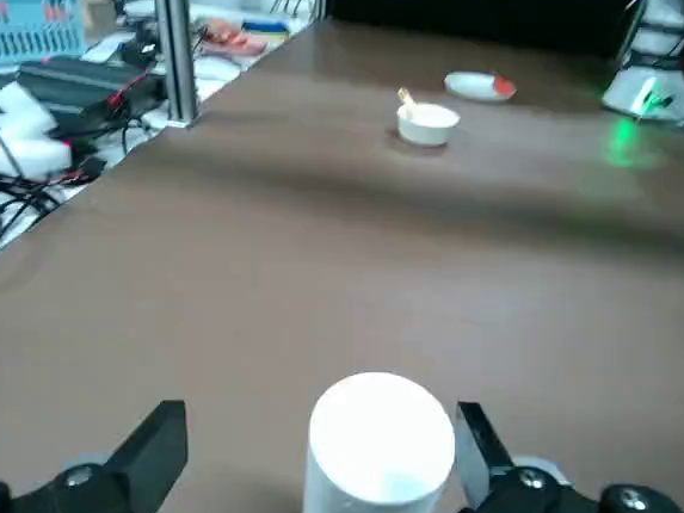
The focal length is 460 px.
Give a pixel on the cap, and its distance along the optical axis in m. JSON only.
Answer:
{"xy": [381, 443], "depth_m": 0.178}

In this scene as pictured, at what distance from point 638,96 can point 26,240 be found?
1.313m

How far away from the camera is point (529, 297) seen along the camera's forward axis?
53.9 centimetres

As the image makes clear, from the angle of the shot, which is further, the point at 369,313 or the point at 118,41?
the point at 118,41

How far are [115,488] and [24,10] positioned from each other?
126.7 cm

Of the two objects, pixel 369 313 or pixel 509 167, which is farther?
pixel 509 167

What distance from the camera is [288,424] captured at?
37.9 centimetres

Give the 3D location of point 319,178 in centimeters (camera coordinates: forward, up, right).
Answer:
(73.4, 12.3, -3.6)

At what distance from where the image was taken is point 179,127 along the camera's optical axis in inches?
33.49

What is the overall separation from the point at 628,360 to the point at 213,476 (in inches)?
16.36

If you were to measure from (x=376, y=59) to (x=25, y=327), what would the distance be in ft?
3.995

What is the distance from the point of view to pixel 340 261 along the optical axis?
56.3 cm

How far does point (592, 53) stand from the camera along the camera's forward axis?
1.723 metres

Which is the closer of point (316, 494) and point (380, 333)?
point (316, 494)

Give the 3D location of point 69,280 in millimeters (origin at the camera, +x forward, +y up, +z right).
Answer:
(496, -26, -291)

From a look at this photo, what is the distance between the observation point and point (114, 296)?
1.585 ft

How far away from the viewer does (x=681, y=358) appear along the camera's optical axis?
478mm

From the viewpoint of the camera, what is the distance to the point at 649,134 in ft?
3.451
